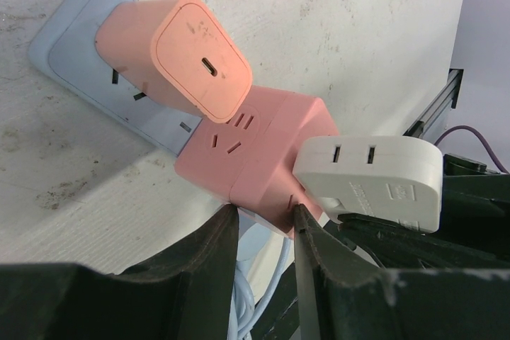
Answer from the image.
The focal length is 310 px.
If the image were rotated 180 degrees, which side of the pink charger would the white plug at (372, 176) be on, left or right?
Left
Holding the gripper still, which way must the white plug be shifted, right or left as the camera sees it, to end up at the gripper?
Left
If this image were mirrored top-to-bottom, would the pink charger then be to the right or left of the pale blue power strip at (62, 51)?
Right
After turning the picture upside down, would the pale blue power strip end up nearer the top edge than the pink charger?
No
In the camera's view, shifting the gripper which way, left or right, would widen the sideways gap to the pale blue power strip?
Right
